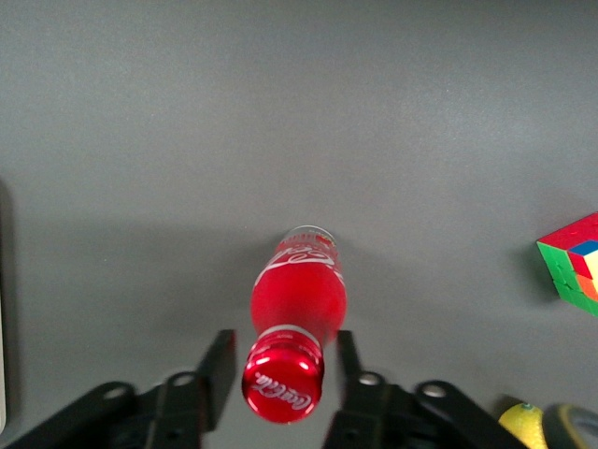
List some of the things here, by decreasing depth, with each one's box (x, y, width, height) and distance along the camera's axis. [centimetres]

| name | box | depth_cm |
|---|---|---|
| yellow lemon | [499, 403, 49, 46] | 29.3 |
| rubik's cube | [537, 212, 61, 104] | 25.9 |

